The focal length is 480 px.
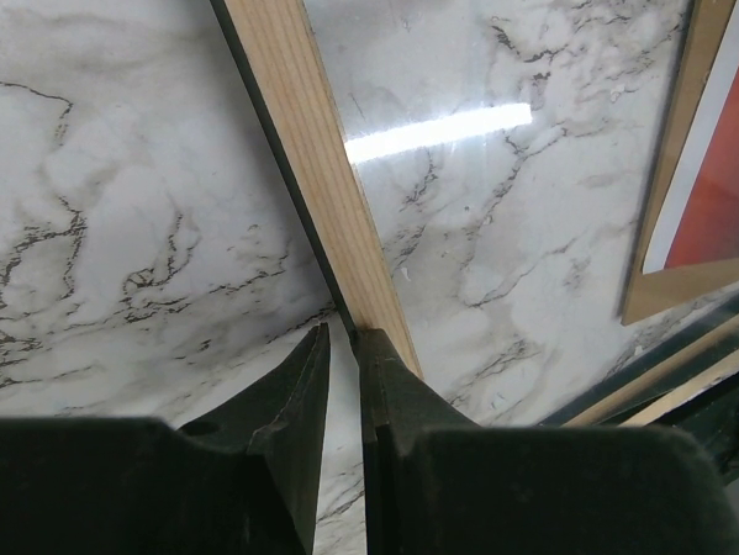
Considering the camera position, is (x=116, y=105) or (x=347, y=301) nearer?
(x=116, y=105)

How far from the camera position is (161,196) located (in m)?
0.126

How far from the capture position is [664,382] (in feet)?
0.915

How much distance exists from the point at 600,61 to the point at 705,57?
4.9 cm

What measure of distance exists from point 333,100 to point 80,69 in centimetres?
6.0

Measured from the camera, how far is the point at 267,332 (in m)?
0.158

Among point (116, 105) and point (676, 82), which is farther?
point (676, 82)

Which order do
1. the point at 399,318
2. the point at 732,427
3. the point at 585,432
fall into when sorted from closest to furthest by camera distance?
1. the point at 585,432
2. the point at 399,318
3. the point at 732,427

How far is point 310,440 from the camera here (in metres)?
0.090

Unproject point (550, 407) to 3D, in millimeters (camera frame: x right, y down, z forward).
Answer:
(94, 67, 248)

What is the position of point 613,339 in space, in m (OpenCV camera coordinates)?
(0.125, 0.032, 0.245)

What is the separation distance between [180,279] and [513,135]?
0.386 feet

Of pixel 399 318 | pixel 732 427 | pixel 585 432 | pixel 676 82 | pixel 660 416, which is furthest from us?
pixel 732 427

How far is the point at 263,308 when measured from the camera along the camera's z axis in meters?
0.154

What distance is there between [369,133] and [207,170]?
0.048m

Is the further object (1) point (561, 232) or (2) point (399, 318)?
(1) point (561, 232)

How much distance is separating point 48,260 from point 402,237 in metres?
0.103

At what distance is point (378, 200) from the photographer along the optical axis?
154 millimetres

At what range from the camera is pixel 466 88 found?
150 mm

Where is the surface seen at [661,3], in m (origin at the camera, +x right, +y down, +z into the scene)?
(0.102, -0.096, 0.167)

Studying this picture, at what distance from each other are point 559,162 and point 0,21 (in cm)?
16.7

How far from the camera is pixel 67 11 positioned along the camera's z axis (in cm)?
10.3

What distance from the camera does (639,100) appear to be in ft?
0.598
